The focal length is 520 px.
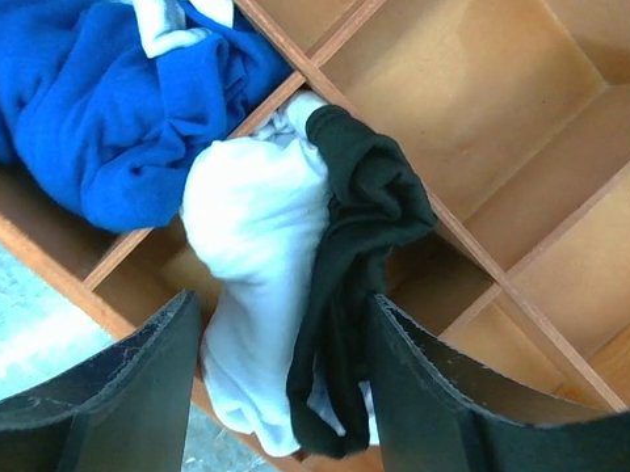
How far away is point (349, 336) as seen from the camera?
14.0 cm

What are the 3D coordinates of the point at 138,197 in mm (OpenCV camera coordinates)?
(-42, -9, 121)

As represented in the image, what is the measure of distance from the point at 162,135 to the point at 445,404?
8.9cm

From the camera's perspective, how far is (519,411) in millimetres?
67

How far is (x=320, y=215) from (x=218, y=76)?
45 mm

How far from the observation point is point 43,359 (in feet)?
0.615

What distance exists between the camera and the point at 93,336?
0.188m

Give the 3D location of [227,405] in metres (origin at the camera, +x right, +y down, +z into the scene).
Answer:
(-0.025, 0.048, 0.145)

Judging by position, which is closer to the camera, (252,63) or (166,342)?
(166,342)

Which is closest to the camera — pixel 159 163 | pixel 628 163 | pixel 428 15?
pixel 159 163

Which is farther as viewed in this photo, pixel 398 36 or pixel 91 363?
pixel 398 36

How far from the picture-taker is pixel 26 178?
147 millimetres

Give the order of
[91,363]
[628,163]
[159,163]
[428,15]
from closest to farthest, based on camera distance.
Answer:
[91,363]
[159,163]
[628,163]
[428,15]

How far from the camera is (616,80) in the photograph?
183mm

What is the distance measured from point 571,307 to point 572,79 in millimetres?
88

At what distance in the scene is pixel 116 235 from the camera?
0.153 metres

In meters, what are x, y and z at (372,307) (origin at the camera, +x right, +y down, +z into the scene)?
(0.015, 0.019, 0.136)

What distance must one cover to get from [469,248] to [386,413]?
0.181ft

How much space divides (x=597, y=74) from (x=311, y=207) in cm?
12.4

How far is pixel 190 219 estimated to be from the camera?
131mm

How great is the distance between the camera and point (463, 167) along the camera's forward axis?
188 mm

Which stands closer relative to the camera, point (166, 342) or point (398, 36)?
point (166, 342)

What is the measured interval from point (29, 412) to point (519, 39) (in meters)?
0.182
